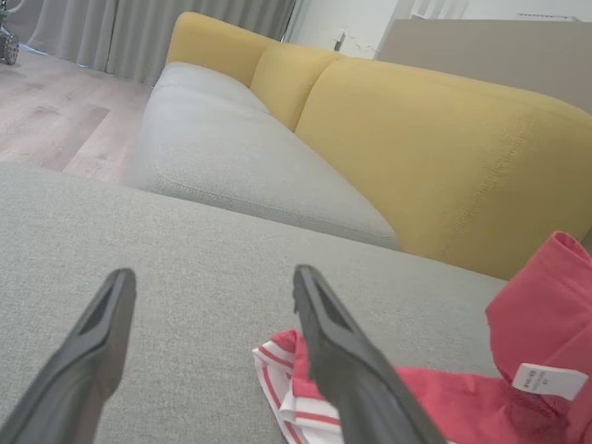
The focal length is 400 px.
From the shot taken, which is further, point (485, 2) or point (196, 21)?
point (196, 21)

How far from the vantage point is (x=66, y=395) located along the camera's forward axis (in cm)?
6.2

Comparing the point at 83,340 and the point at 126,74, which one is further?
the point at 126,74

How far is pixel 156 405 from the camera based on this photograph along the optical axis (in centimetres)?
23.7

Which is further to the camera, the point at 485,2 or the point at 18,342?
the point at 485,2

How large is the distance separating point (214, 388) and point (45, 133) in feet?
5.37

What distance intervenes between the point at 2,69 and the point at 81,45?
1.06 metres

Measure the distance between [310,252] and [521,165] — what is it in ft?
1.68

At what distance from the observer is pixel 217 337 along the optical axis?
0.30 meters

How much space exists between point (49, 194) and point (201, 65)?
242.3cm

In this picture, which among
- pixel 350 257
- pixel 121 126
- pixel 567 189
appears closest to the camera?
pixel 350 257

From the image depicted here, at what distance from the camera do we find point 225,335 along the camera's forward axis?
1.018 ft

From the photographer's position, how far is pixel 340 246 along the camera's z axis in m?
0.57

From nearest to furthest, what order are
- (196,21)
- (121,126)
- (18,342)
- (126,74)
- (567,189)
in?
(18,342) → (567,189) → (121,126) → (196,21) → (126,74)

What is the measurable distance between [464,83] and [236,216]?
711 millimetres

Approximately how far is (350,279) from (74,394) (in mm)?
426

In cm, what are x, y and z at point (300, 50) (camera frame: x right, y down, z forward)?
(2.1, -85.5, 203.3)

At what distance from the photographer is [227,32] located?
2515mm

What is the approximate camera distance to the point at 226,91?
1767 mm

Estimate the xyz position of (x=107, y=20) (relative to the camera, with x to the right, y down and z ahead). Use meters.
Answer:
(-1.524, -1.662, 3.020)

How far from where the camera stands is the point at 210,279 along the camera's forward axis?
0.36 meters

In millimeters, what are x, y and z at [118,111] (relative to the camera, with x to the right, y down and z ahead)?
(-1025, -645, 2179)

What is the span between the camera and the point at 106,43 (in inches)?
121.22
